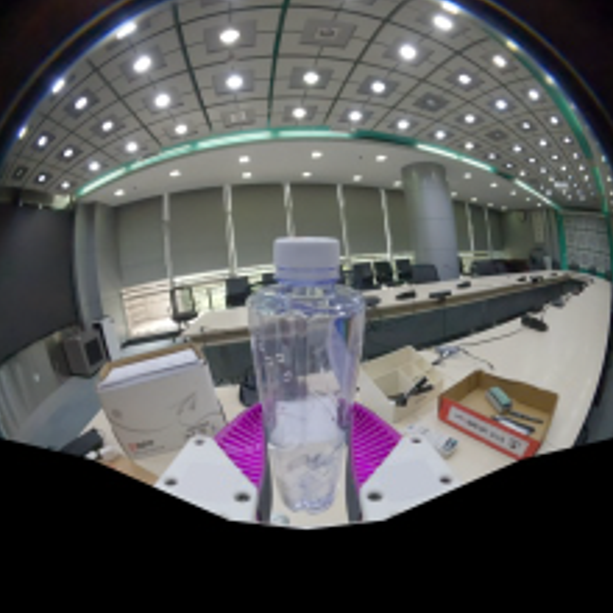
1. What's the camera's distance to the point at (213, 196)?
about 447 centimetres
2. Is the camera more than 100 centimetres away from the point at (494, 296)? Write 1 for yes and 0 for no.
1
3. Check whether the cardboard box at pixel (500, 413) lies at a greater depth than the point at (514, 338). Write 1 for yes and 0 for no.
0
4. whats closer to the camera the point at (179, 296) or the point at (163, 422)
the point at (163, 422)
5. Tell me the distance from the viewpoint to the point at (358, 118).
about 243 centimetres
